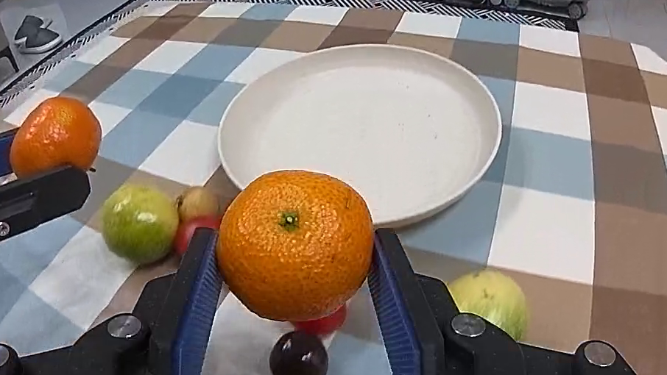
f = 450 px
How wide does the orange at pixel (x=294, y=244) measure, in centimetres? 3.8 cm.
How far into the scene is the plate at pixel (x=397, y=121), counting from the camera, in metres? 0.332 m.
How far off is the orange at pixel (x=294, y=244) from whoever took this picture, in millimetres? 101 mm.
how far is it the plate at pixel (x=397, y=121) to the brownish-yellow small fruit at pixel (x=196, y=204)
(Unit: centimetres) 15.9 cm.
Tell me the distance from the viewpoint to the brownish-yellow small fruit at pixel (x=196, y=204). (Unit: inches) 10.5 in.
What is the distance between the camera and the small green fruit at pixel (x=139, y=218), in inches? 9.4 in.
